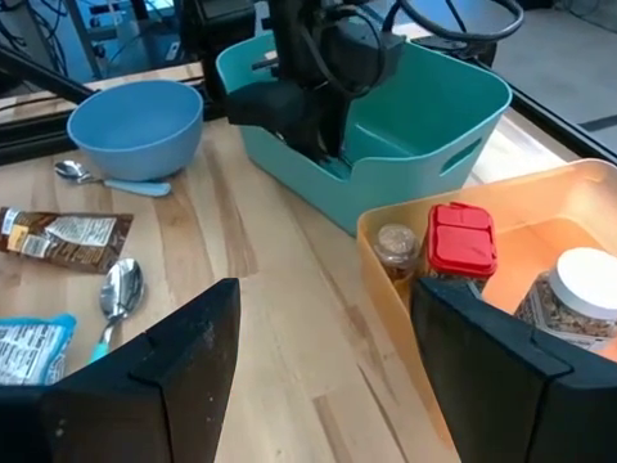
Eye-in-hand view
Turning the picture 90 degrees clockwise into portrait, which half would hold the red-capped jar at (x=458, y=243), the top or bottom?
Answer:
bottom
For a vector drawn from the red-capped jar at (x=458, y=243) to the white-lidded jar at (x=584, y=295) in image coordinates, does its horizontal component point right or left?
Answer:
right
If this photo were flipped left to right, which half would the white-lidded jar at (x=584, y=295) appear in, right or left?
Answer:
left
